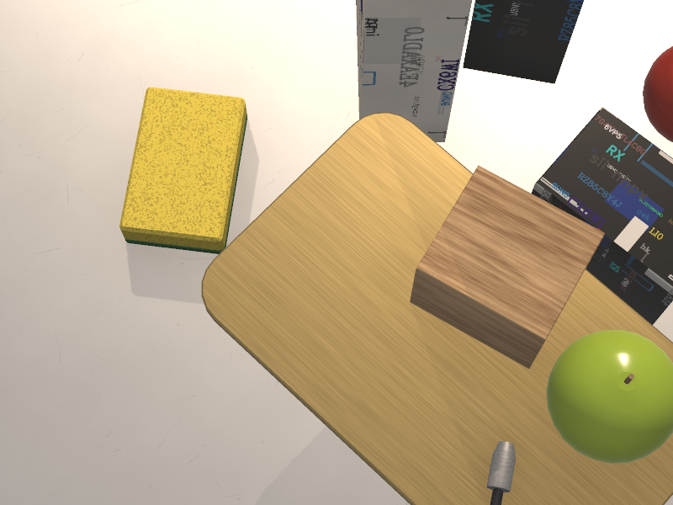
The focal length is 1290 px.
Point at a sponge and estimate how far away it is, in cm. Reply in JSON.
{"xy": [184, 170], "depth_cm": 77.3}
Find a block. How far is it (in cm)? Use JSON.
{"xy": [503, 266], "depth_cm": 63.6}
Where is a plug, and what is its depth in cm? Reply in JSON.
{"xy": [501, 471], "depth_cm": 64.9}
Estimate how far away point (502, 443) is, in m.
0.656
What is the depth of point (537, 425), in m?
0.669
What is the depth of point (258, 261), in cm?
69.8
